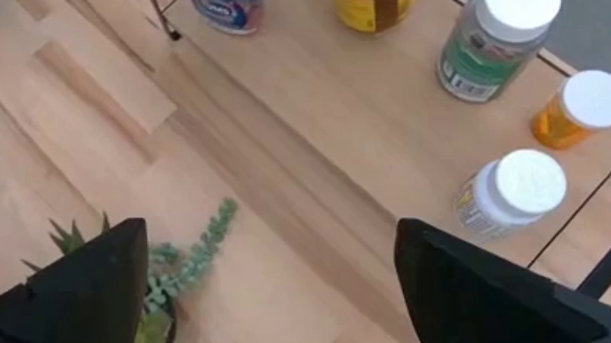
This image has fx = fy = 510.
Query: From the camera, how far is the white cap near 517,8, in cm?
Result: Roughly 35.0 centimetres
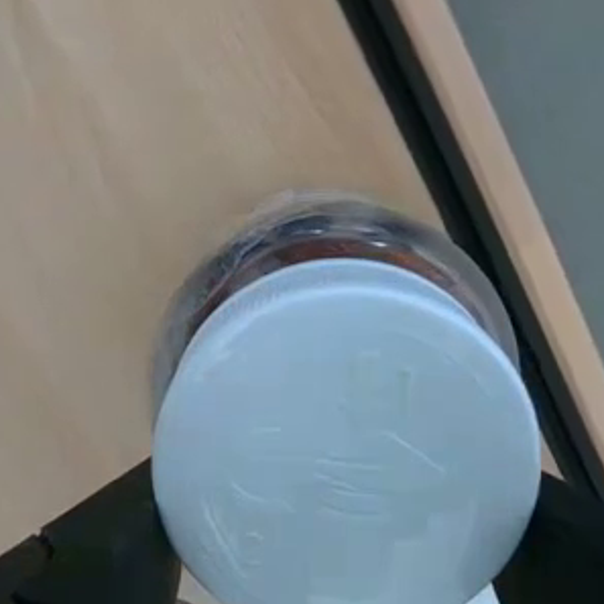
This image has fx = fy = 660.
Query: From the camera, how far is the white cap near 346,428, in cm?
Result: Roughly 8.2 centimetres
